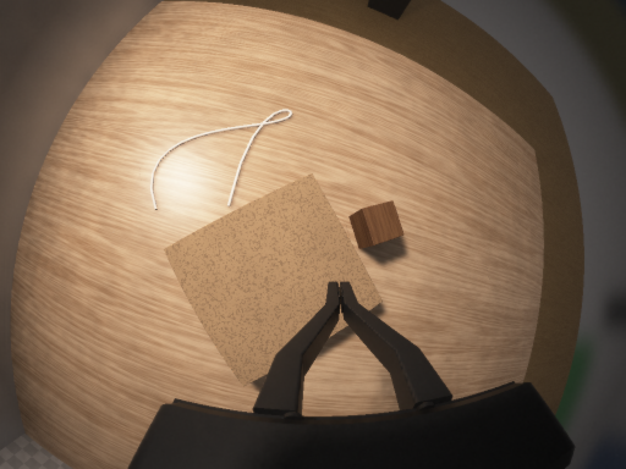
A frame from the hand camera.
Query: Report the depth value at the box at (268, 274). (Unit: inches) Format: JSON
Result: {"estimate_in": 11.8}
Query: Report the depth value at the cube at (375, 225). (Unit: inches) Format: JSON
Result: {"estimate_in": 12.9}
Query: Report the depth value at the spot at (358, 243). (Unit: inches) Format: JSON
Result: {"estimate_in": 14.5}
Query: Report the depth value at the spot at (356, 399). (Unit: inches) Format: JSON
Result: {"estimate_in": 13.2}
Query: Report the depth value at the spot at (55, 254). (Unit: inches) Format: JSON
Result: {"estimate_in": 10.0}
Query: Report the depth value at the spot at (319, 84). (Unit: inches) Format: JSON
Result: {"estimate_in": 16.0}
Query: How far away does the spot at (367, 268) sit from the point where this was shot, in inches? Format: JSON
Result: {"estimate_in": 14.6}
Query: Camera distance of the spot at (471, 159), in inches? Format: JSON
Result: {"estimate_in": 18.5}
